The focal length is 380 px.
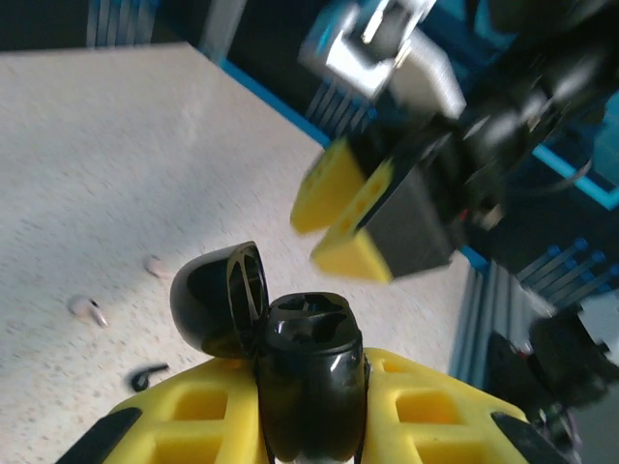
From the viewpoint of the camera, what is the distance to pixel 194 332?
75 mm

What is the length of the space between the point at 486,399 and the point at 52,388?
12.29 inches

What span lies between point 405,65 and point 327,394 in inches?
6.50

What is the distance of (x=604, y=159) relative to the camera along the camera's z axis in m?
0.595

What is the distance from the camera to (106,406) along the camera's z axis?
0.279 meters

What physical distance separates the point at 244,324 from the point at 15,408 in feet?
0.912

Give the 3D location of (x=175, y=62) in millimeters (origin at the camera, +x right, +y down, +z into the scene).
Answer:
(-247, -312, 689)

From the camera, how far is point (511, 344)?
0.567 m

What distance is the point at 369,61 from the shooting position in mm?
175

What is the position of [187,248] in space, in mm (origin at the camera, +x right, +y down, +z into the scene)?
(-135, 19, 414)

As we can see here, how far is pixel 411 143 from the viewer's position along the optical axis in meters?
0.178

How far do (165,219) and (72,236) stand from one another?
0.096 m

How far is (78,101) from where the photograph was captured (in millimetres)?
495

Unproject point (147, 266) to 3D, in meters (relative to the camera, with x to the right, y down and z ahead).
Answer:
(-0.160, 0.034, 0.370)

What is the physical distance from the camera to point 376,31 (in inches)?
6.55

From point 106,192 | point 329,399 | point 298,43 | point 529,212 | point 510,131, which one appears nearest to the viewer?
point 329,399

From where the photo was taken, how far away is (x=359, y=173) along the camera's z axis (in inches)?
9.50

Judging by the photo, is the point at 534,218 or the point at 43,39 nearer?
the point at 43,39

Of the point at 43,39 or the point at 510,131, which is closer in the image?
the point at 510,131

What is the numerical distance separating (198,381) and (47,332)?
0.966ft

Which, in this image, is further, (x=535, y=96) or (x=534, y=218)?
(x=534, y=218)

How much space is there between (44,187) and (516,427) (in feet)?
1.479

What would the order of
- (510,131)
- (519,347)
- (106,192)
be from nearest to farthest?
(510,131) → (106,192) → (519,347)
